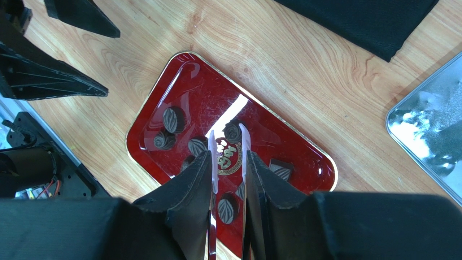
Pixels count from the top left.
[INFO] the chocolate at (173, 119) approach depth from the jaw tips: 4.5 inches
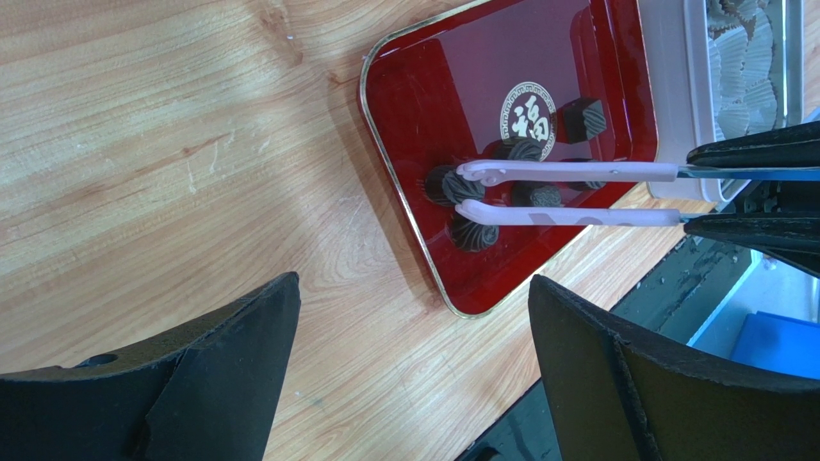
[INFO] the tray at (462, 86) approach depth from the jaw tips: 5.7 inches
